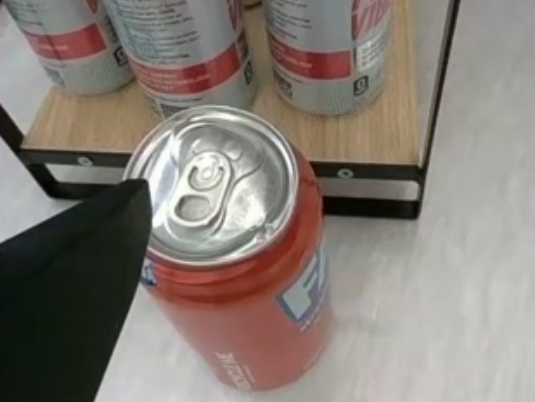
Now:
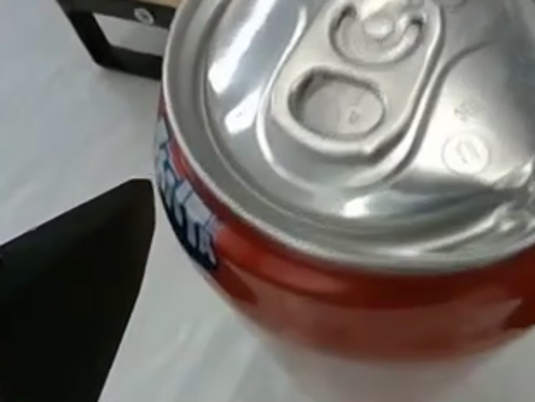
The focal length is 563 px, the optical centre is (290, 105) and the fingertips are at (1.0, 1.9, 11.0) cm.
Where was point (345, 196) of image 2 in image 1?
[200, 242]
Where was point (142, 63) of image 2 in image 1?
[82, 191]
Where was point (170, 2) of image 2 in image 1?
[103, 151]
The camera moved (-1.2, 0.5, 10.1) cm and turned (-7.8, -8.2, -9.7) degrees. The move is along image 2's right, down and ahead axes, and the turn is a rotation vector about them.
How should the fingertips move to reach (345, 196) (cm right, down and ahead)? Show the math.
Same point in image 1: (200, 242)
Lens distortion: small
Without the rotation = (200, 242) rotated by (7.8, 8.2, 9.7) degrees = (268, 152)
Shift in x = 268 - 345 = -77 px
Pixels from centre = 268 - 290 = -22 px
Depth = (focal length * move right - pixels from centre * move ahead) / shift = (563 * (-1.2) - (-22) * 10.1) / (-77) = (-675.6 - (-222.2)) / (-77) = -453.4 / (-77) = 5.9 cm
Right of the camera = (x - centre x) * depth / focal length = (345 - 290) * 5.9 / 563 = 0.6 cm
Down from the camera = (y - centre y) * depth / focal length = (196 - 105) * 5.9 / 563 = 1.0 cm
From the fingertips = (right, down, depth) - fingertips = (0.6, 1.0, 5.9) - (1.0, 1.9, 11.0) = (-0.4, -0.9, -5.1) cm
Between the fingers? no
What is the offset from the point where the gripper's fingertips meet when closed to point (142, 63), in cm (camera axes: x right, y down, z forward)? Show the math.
Same point in image 1: (82, 191)
Lens distortion: small, but the shift is too small to rely on once the turn is undone
Depth by eye ~ 22.0 cm
Right of the camera = (x - centre x) * depth / focal length = (142 - 290) * 22.0 / 563 = -5.8 cm
Down from the camera = (y - centre y) * depth / focal length = (63 - 105) * 22.0 / 563 = -1.6 cm
From the fingertips = (right, down, depth) - fingertips = (-5.8, -1.6, 22.0) - (1.0, 1.9, 11.0) = (-6.8, -3.5, 11.0) cm
Between the fingers? no
